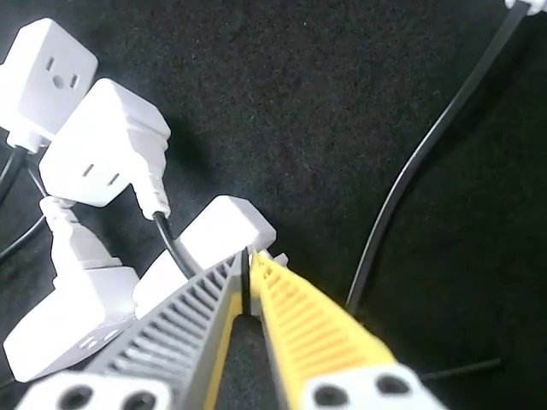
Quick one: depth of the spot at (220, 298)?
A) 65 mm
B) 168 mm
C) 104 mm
C) 104 mm
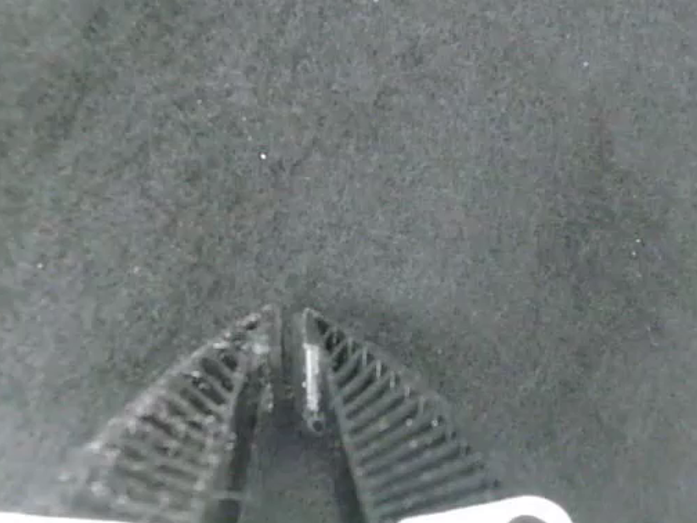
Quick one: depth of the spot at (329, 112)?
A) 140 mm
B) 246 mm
A) 140 mm
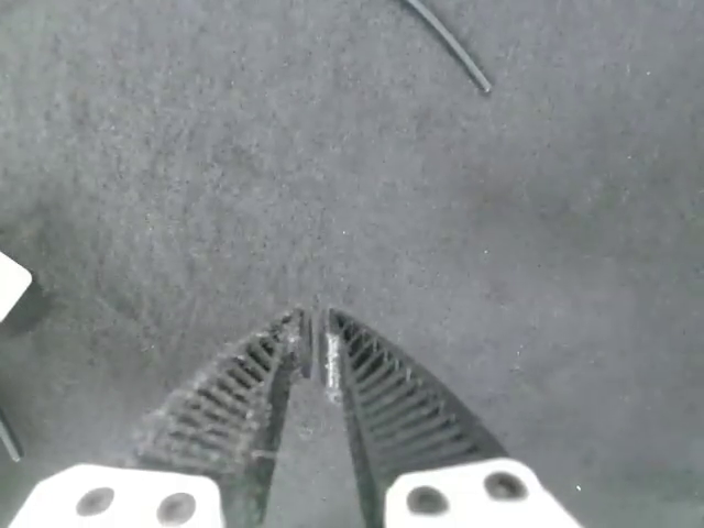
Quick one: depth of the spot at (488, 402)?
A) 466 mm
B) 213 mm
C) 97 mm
B) 213 mm
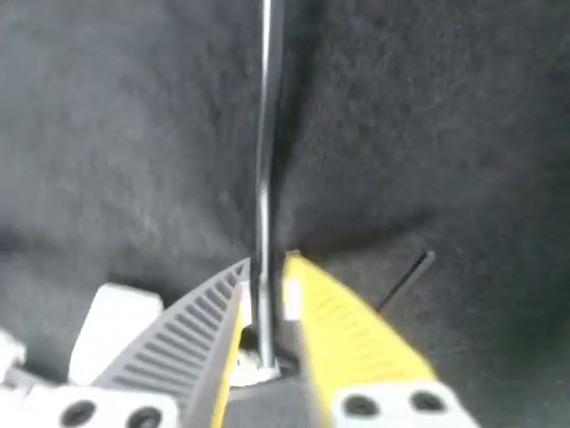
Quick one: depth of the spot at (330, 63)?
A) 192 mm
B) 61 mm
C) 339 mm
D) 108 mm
D) 108 mm
